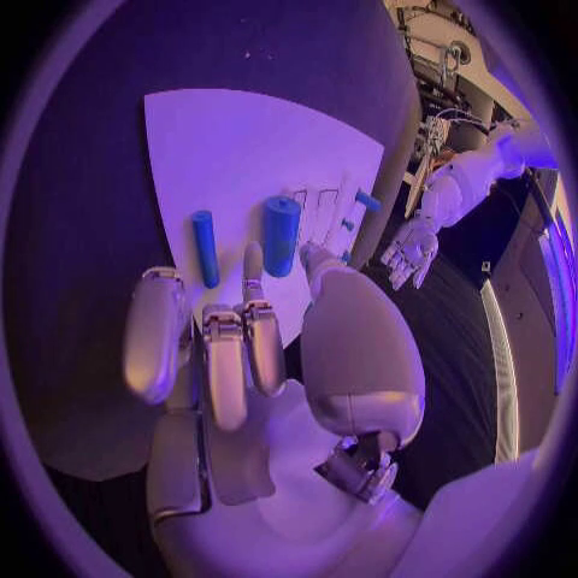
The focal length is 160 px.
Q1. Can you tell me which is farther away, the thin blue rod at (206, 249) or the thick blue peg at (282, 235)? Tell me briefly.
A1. The thick blue peg.

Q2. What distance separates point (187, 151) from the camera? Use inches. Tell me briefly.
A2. The depth is 2.9 inches.

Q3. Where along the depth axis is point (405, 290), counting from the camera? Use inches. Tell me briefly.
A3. About 47.5 inches.

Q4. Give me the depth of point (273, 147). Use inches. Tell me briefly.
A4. It's roughly 4.5 inches from the lens.

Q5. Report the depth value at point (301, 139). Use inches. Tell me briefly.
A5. 5.0 inches, roughly.

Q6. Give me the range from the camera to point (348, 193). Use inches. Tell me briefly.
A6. Looks like 8.9 inches.

